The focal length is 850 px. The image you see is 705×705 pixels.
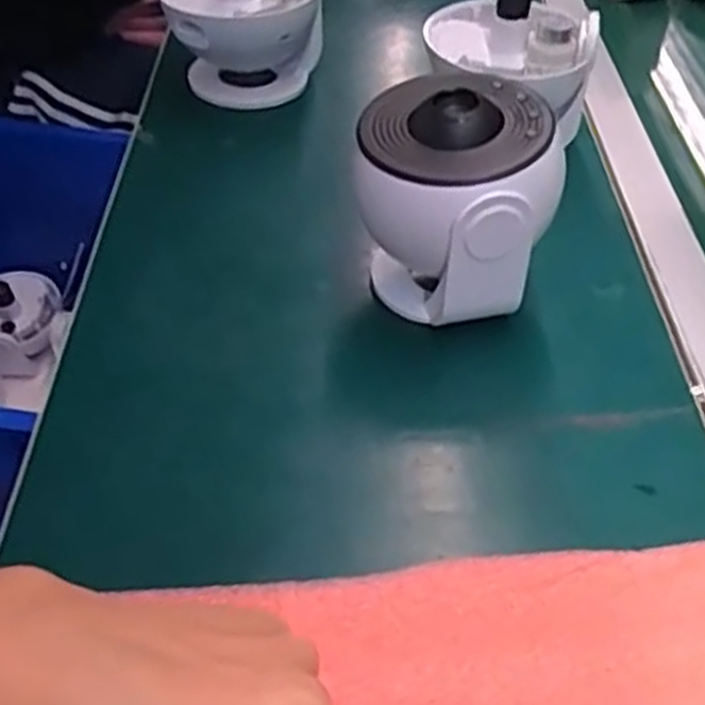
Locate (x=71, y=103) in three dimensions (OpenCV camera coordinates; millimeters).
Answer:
(-319, -285, 1015)

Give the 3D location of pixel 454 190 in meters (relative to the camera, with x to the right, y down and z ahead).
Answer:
(0.052, -0.081, 0.426)

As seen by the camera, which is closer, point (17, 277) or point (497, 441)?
point (497, 441)

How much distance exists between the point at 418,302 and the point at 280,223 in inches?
4.61

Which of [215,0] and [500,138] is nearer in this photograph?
[500,138]

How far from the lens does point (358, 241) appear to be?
0.539 metres

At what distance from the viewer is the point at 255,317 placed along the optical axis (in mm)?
500

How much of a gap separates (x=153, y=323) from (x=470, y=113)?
8.43 inches

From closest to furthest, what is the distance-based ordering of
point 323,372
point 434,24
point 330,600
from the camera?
point 330,600, point 323,372, point 434,24

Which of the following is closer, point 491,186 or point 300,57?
point 491,186

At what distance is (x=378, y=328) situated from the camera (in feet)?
1.652

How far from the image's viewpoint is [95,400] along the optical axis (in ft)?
1.518

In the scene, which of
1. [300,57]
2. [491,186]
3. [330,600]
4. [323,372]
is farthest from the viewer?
[300,57]

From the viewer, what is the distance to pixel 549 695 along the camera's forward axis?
328 mm

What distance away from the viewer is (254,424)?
1.507 feet

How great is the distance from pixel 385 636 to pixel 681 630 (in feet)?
0.407

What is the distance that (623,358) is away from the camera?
48.0cm

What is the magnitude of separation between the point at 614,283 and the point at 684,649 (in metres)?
0.249

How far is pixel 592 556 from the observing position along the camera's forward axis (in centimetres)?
37.3

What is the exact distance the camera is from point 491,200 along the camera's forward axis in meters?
0.424

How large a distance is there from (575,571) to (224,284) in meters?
0.272

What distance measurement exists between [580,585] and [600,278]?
0.227m

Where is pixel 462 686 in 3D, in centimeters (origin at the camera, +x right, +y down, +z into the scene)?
(4.4, 13.3, 33.3)
